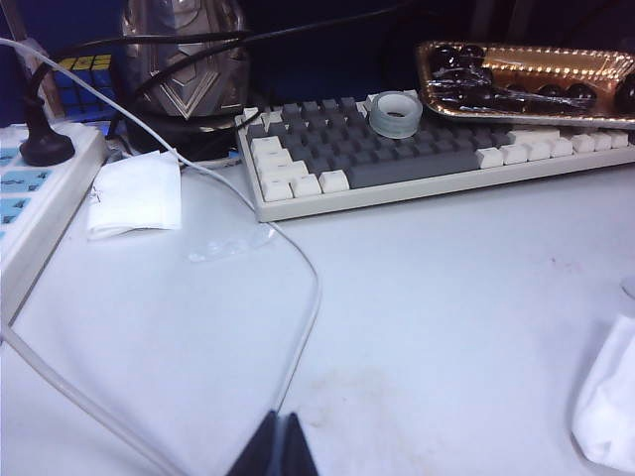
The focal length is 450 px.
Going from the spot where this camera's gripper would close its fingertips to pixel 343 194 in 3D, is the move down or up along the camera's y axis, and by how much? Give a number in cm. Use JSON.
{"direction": "up", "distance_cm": 7.4}

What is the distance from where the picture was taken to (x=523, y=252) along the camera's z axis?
34.2 centimetres

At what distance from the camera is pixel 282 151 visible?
1.279ft

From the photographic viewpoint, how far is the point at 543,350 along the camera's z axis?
0.880 ft

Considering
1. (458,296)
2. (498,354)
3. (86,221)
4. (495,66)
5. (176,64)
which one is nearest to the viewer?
(498,354)

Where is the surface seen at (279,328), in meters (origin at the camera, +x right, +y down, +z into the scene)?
(-0.029, 0.055, 0.277)

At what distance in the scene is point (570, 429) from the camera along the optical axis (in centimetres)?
22.8

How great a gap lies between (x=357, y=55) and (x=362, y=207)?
260mm

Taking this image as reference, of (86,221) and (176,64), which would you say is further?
(176,64)

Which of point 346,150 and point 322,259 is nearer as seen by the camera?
point 322,259

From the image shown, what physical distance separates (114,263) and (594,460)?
31.2cm

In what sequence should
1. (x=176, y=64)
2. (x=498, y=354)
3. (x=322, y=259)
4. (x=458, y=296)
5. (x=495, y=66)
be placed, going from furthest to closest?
1. (x=495, y=66)
2. (x=176, y=64)
3. (x=322, y=259)
4. (x=458, y=296)
5. (x=498, y=354)

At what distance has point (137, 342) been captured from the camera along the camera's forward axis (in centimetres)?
26.7

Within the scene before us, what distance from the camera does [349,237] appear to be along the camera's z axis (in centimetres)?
35.3

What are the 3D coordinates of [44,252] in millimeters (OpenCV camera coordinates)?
(-197, 9, 316)

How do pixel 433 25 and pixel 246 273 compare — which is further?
pixel 433 25

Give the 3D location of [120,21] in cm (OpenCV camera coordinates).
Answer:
(-19.4, -20.6, 42.7)

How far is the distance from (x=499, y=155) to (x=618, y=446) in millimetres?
248

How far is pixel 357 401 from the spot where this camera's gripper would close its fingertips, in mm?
153

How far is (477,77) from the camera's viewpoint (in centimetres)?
42.9

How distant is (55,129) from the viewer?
410 mm

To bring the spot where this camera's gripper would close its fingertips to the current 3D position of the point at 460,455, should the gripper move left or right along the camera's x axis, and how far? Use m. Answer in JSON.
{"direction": "right", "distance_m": 0.074}

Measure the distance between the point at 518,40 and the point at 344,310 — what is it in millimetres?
405

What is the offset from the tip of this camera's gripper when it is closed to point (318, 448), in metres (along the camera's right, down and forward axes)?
(0.006, 0.063, 0.122)

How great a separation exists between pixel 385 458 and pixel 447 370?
0.065 m

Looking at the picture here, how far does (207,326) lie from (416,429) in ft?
0.443

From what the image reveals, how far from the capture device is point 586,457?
21.6 centimetres
